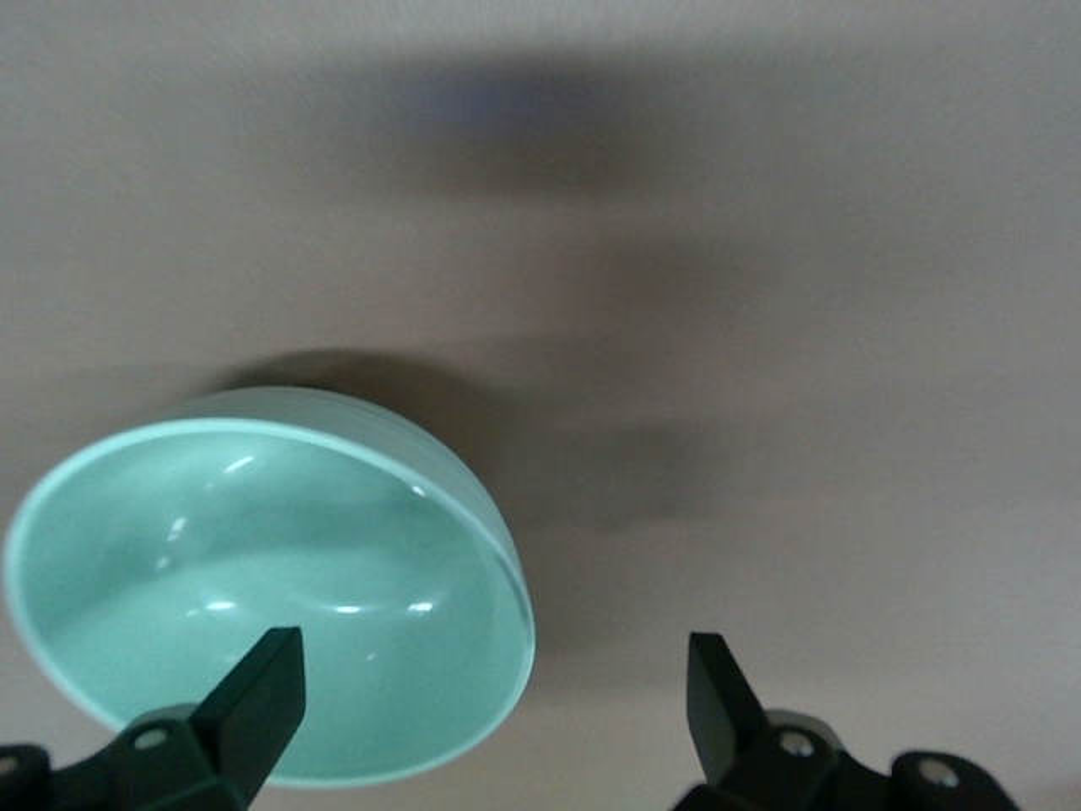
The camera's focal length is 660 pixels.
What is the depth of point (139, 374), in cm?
19.6
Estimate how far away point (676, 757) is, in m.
0.292
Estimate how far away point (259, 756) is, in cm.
12.6
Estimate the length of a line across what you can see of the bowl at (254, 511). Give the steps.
Physical span ≈ 13.3 cm
Edge pixels: (31, 493), (531, 665)
Span in the image = √((531 - 31)² + (665 - 493)²) = 529 px
